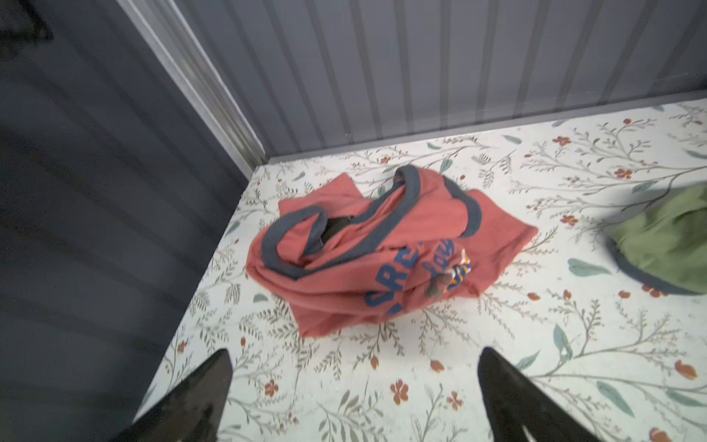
- measured fingertip distance to the cloth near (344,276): 5 in
